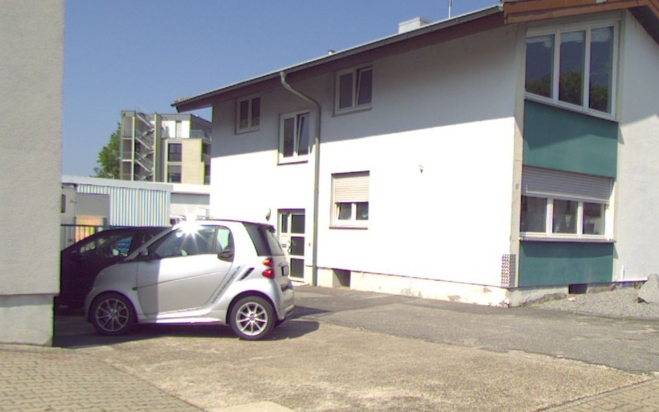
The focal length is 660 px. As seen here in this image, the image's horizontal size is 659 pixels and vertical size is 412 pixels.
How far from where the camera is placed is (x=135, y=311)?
8.83 meters

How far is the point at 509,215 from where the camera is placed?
12.6 m

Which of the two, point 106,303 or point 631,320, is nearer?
point 106,303

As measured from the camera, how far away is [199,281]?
343 inches

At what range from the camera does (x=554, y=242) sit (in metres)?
13.3

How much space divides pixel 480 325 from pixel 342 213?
8.12 meters

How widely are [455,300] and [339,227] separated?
4.57 meters

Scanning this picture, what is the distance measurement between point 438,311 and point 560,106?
16.8 ft

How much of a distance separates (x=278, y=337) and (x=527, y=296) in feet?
20.5

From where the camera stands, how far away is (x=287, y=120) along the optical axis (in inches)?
781

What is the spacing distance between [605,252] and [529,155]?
3.48m

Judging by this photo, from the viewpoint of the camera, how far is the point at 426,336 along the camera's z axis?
8.76 metres

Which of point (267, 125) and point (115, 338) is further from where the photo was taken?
point (267, 125)

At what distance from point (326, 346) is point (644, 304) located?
733 cm

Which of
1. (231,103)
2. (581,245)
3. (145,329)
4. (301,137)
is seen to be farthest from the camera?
(231,103)

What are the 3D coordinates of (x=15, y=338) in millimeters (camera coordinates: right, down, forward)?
(-3423, 1400, 7412)

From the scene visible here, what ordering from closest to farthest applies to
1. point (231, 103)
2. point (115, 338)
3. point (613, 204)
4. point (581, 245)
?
point (115, 338)
point (581, 245)
point (613, 204)
point (231, 103)

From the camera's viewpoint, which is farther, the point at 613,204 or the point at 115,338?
the point at 613,204

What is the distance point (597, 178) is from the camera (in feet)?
47.7

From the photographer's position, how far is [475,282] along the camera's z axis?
1323 cm

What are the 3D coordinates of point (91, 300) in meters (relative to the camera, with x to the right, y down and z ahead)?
(-3.14, 1.22, 8.94)

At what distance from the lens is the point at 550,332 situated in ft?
29.5

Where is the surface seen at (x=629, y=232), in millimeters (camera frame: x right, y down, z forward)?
(7174, 602, 15177)
